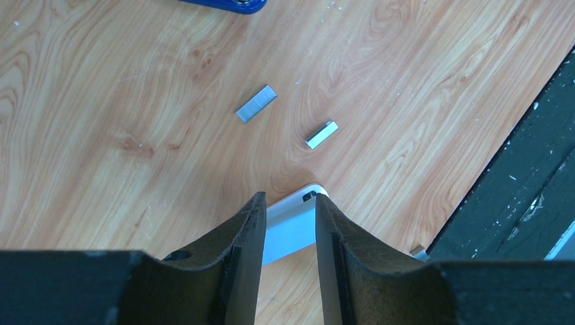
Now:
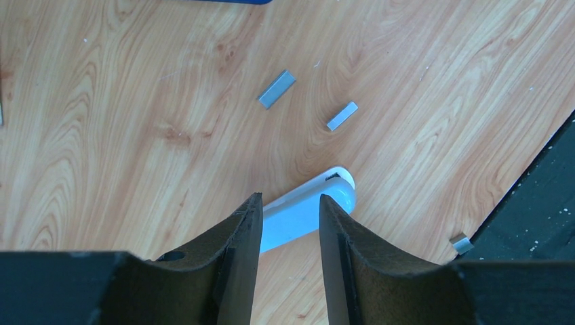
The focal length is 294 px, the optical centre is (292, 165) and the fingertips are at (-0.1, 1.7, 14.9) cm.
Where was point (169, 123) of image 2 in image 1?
[128, 132]
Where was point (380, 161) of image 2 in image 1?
[353, 179]
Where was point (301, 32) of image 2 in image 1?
[284, 48]
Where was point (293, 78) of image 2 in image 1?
[273, 93]
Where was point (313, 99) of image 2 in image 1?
[293, 116]
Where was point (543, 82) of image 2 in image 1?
[485, 115]
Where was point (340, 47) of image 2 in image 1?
[321, 67]
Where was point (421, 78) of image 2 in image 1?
[392, 104]
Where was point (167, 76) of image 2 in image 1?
[129, 79]
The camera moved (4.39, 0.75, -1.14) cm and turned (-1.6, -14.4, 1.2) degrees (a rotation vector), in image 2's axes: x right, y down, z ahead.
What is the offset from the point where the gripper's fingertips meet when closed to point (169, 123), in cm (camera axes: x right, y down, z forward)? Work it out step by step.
In image 1: (128, 132)
Lens distortion: small
Corrected for the turn = (128, 132) rotated by (1.6, 14.4, -1.2) degrees = (214, 130)
Parallax in x = 214 - 169 = 45 px
Pixels from centre = 214 - 292 = -78 px
Depth = (focal length · move right - pixels from centre · move ahead) / parallax = (294 · 4.39 - (-78) · (-1.14)) / 45 = (1290.66 - 88.92) / 45 = 1201.74 / 45 = 26.7 cm
Right of the camera = (x - centre x) · depth / focal length = (169 - 292) · 26.7 / 294 = -11.2 cm
Down from the camera = (y - centre y) · depth / focal length = (123 - 165) · 26.7 / 294 = -3.8 cm
From the fingertips = (right, down, depth) - fingertips = (-11.2, -3.8, 26.7) - (-0.1, 1.7, 14.9) = (-11.1, -5.5, 11.8) cm
Between the fingers? no
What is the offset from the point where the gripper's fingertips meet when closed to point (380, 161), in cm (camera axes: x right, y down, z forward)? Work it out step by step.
In image 1: (353, 179)
Lens distortion: small
Corrected for the turn = (353, 179) rotated by (1.6, 14.4, -1.2) degrees = (436, 169)
Parallax in x = 436 - 380 = 56 px
Pixels from centre = 436 - 292 = 144 px
Depth = (focal length · move right - pixels from centre · move ahead) / parallax = (294 · 4.39 - 144 · (-1.14)) / 56 = (1290.66 - (-164.16)) / 56 = 1454.82 / 56 = 26.0 cm
Right of the camera = (x - centre x) · depth / focal length = (380 - 292) · 26.0 / 294 = 7.8 cm
Down from the camera = (y - centre y) · depth / focal length = (161 - 165) · 26.0 / 294 = -0.4 cm
From the fingertips = (right, down, depth) - fingertips = (7.8, -0.4, 26.0) - (-0.1, 1.7, 14.9) = (7.9, -2.1, 11.1) cm
Between the fingers? no
